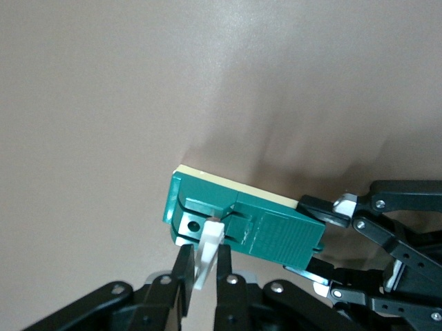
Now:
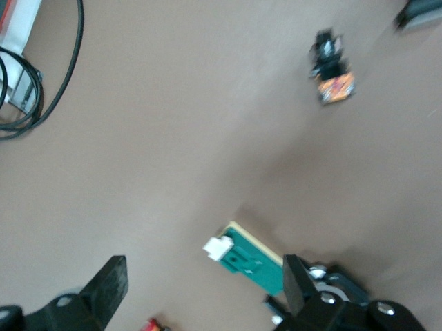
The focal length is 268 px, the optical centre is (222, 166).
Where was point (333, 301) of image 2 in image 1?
on the gripper
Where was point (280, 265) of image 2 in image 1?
[291, 207]
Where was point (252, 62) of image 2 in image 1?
out of view
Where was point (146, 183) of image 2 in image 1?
[30, 160]
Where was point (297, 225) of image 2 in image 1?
[292, 121]
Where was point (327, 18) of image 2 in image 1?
out of view
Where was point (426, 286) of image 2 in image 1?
out of view
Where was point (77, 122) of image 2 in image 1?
out of view
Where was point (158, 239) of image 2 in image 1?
[90, 245]
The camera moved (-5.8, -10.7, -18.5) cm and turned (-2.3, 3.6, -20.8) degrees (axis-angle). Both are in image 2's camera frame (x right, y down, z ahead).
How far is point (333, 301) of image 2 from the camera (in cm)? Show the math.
Match in image 1: it moves with the camera, so can't triangulate
Depth by eye ≈ 10.1 cm
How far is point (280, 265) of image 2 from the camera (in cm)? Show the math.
Match in image 1: (291, 207)
Lens distortion: small
With the camera's turn undone = (291, 207) rotated by (2.3, -3.6, 20.8) degrees = (257, 214)
Shift in y = 214 - 265 = -51 px
Pixels from centre = 214 - 166 = 48 px
Depth = (focal length × move down - pixels from centre × move ahead) / shift = (268 × (-10.7) - 48 × (-18.5)) / (-51) = (-2867.6 - (-888)) / (-51) = -1979.6 / (-51) = 38.8 cm
